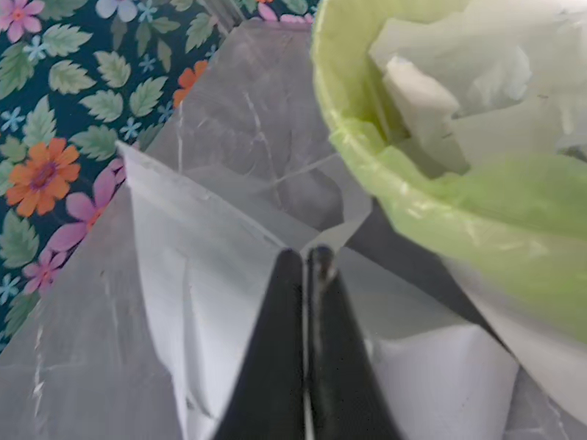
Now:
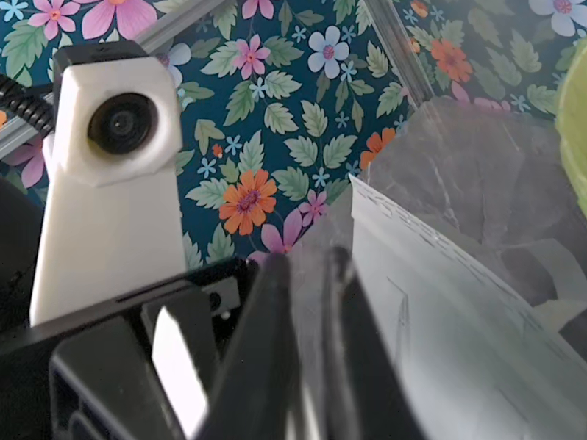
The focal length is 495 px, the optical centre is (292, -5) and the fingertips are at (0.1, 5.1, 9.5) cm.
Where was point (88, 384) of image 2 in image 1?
out of view
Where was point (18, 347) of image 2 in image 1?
out of view
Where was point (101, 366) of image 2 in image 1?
out of view
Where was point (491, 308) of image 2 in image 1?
[262, 261]
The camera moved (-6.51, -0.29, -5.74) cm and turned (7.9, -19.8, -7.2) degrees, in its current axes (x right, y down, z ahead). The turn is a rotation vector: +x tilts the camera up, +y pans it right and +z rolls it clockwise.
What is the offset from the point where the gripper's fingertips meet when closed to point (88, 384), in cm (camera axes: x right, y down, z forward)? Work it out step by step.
Match in image 1: out of view, so can't triangulate
Estimated depth ≈ 12.8 cm
Right of the camera ≈ -5.3 cm
Down from the camera ≈ 9.5 cm
Offset = (right, down, depth) − fingertips = (-5.3, 9.5, 12.8) − (0.1, 5.1, 9.5) = (-5.4, 4.4, 3.3) cm
If I closed now, would that point be between the fingertips? no
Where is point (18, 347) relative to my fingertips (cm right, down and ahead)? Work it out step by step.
Match in image 1: out of view, so can't triangulate
Estimated depth ≈ 13.9 cm
Right of the camera ≈ -7.8 cm
Down from the camera ≈ 9.3 cm
Offset = (right, down, depth) − fingertips = (-7.8, 9.3, 13.9) − (0.1, 5.1, 9.5) = (-7.9, 4.2, 4.4) cm
If I closed now, would that point be between the fingertips? no
